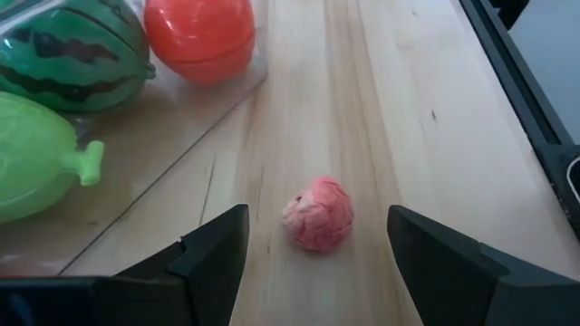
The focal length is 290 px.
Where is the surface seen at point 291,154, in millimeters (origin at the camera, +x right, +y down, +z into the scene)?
(0, -6, 144)

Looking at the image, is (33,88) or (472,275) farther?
(33,88)

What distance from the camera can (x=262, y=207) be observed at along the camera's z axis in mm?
129

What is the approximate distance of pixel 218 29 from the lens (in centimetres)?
13.0

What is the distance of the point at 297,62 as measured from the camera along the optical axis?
7.11 inches

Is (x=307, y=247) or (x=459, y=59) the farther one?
(x=459, y=59)

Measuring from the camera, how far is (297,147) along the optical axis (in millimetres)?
146

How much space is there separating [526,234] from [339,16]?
0.17 meters

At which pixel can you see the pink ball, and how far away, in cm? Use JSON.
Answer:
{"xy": [317, 214], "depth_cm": 11.0}

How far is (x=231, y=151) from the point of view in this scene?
14.5 cm

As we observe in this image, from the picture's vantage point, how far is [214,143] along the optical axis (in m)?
0.15

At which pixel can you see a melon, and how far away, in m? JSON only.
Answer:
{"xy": [77, 54], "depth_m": 0.110}

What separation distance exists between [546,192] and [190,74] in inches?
6.76

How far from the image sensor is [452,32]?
19.4 cm

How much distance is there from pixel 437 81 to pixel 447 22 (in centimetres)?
6.3

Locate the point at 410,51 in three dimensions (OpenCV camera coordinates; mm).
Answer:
(74, -73, 184)

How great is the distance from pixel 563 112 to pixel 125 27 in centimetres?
21.4

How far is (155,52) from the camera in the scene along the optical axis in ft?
0.45

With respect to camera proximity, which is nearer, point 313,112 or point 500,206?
point 500,206
